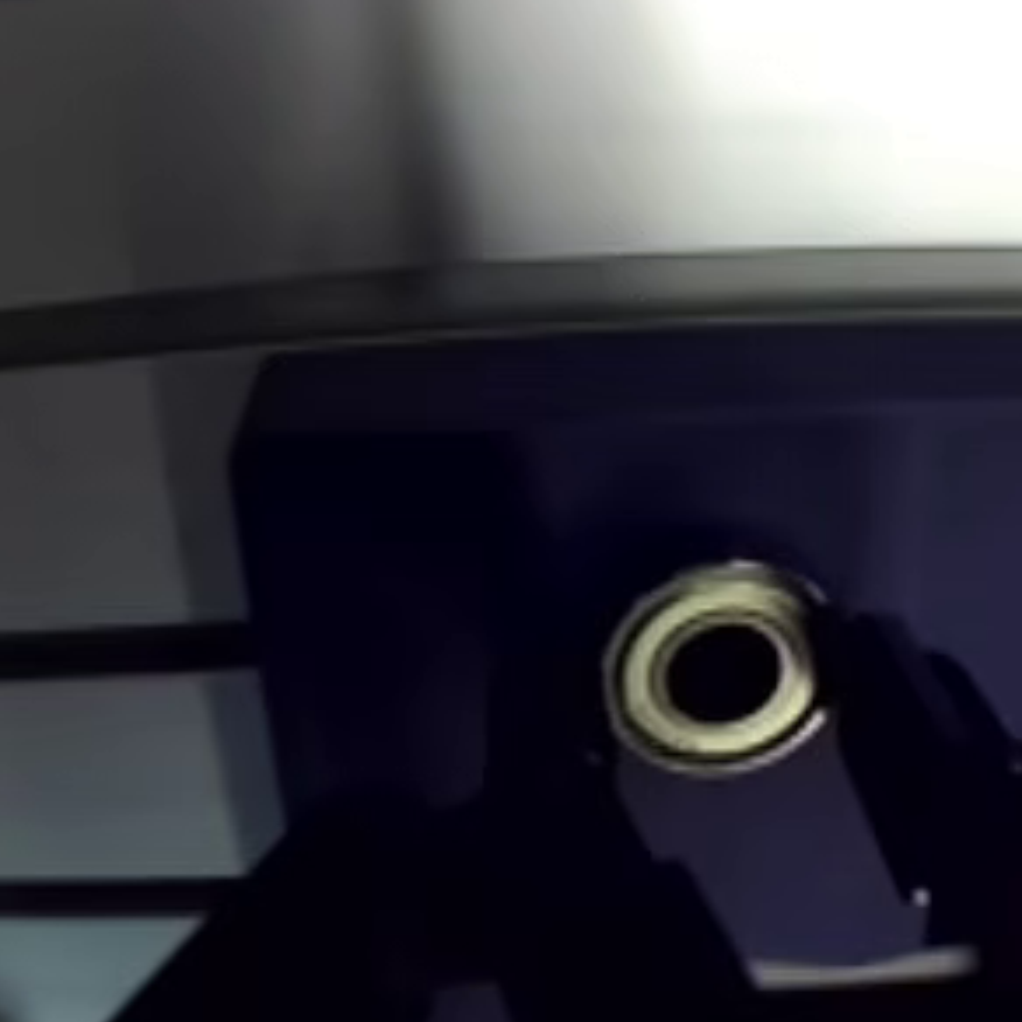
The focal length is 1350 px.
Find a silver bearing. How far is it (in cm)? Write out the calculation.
Position in the image: (715, 698)
Edges: (605, 674), (815, 661)
Span in pixels = √((815 − 605)² + (674 − 661)²) = 210 px
Actual span ≈ 2.8 cm
Distance = focal length × actual span / span in pixels = 1350 × 2.8 / 210 = 18.0 cm
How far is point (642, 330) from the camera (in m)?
0.170
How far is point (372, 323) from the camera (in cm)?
17.2
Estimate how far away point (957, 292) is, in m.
0.172
